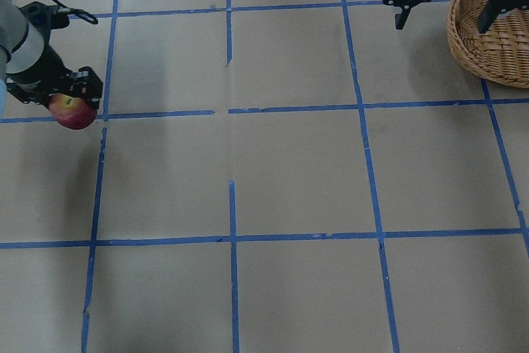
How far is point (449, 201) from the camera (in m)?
0.794
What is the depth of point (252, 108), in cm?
88.4
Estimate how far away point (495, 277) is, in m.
0.740
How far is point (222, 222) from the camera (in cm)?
79.6
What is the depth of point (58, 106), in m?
0.769
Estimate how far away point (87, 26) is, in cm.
98.2
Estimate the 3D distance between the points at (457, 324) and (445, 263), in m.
0.090
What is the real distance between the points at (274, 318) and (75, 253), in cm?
34.9
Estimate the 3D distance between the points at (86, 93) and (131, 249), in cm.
27.5
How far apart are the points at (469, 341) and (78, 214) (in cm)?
66.3
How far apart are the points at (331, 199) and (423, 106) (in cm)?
25.5
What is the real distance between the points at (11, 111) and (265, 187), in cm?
51.6
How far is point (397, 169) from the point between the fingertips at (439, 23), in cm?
35.2
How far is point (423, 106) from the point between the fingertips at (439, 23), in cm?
35.7
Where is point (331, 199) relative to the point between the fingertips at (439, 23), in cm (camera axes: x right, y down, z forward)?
-6.4, 25.1, 26.2
